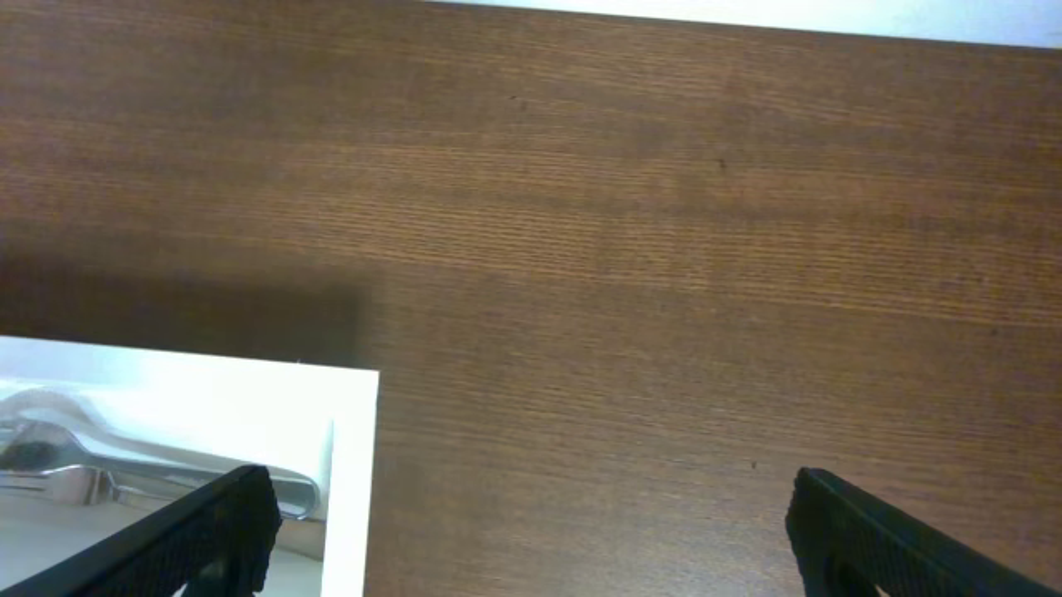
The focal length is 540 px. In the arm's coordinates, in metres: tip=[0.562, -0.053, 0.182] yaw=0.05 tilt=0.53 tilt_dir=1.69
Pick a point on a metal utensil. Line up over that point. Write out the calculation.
Metal utensil: at (53, 471)
Going straight down, the gripper lands at: (542, 399)
Error right in the image ≈ -0.260 m
Error up in the image ≈ -0.040 m
Image right, in the arm's axes = (cos(yaw), sin(yaw)) = (cos(0.05), sin(0.05)) = (0.999, 0.050)
Image up, in the arm's axes = (-sin(yaw), cos(yaw)) = (-0.050, 0.999)
Move = error right * image right + error up * image up = -0.260 * (0.999, 0.050) + (-0.040) * (-0.050, 0.999) = (-0.258, -0.053) m
New position = tip + move = (0.562, -0.053) + (-0.258, -0.053) = (0.304, -0.106) m
Distance to move = sqrt((-0.258)^2 + (-0.053)^2) = 0.263 m
Lined up before the move (within 0.02 m)? 0.263 >= 0.02, so no
